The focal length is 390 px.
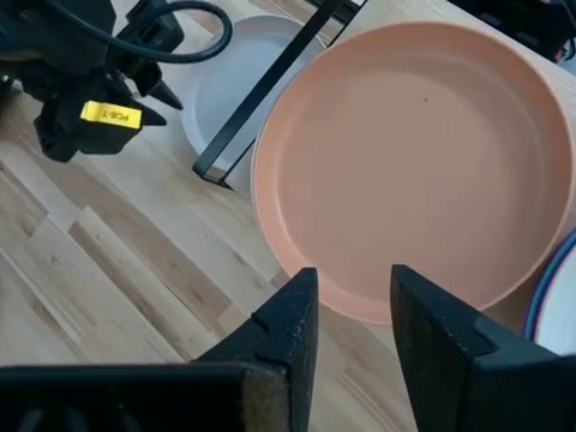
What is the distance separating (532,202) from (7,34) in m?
0.32

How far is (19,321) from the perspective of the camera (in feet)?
1.71

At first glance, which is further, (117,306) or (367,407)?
(117,306)

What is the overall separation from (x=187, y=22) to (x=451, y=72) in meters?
0.38

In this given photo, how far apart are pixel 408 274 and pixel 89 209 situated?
501 mm

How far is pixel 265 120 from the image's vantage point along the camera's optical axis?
0.26m

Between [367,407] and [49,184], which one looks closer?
[367,407]

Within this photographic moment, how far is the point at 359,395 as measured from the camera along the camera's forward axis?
38.5 centimetres

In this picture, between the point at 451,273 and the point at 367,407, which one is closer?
the point at 451,273

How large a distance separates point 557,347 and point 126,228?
45.4 centimetres

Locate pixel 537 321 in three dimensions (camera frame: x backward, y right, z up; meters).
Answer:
(-0.190, 0.129, -0.054)

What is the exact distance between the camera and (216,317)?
442 millimetres

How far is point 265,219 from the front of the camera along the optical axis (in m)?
0.27

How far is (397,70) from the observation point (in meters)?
0.25

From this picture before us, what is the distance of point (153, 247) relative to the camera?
1.565ft

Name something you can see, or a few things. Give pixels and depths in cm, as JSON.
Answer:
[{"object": "pale pink plate", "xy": [413, 157], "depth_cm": 25.2}]

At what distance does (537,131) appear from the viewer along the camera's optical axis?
20.8 cm

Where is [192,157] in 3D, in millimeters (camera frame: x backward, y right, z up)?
(-476, -113, 70)
